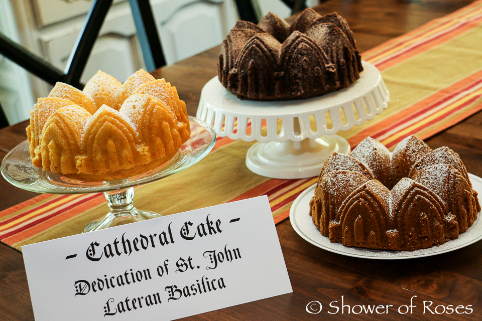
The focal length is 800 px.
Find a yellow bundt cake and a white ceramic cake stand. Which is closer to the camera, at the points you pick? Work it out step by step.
Yellow bundt cake: at (108, 128), depth: about 107.8 cm
White ceramic cake stand: at (295, 124), depth: about 137.7 cm
Depths: 107.8 < 137.7
Answer: yellow bundt cake
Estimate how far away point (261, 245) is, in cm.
101.9
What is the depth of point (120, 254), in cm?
99.6
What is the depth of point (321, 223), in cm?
106.7
